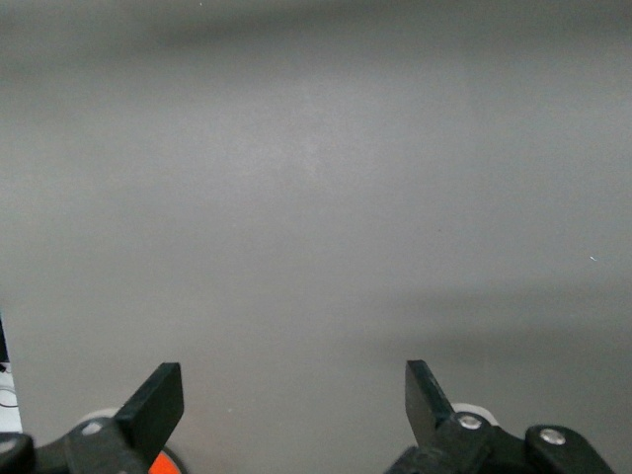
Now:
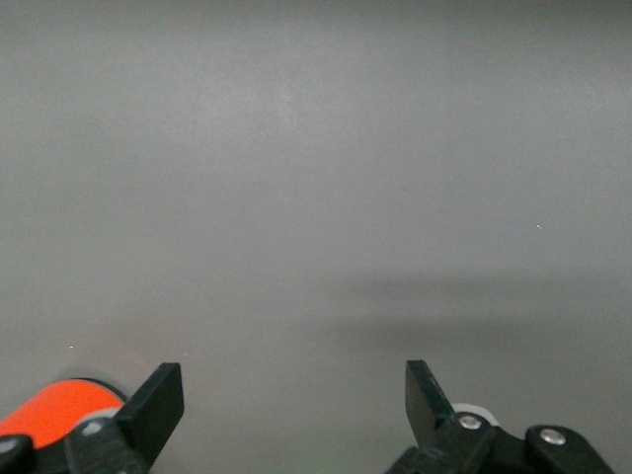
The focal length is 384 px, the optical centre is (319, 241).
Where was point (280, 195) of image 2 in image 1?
[312, 245]
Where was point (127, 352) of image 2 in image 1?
hidden
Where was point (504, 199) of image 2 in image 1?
[548, 232]
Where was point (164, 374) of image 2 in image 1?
on the gripper
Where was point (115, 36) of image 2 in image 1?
[149, 110]
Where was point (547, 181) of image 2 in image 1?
[596, 209]
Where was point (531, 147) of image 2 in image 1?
[573, 175]
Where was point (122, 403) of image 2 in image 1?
[171, 461]
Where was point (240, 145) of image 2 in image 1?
[269, 200]
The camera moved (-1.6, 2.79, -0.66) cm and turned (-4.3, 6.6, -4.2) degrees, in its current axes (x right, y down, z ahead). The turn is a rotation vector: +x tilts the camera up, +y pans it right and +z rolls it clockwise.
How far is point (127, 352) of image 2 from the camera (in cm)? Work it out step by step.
In image 1: hidden, so can't triangulate
Depth by eye ≈ 58.6 cm
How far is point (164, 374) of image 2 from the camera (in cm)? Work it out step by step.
In image 1: it moves with the camera, so can't triangulate
Depth by eye ≈ 13.8 cm
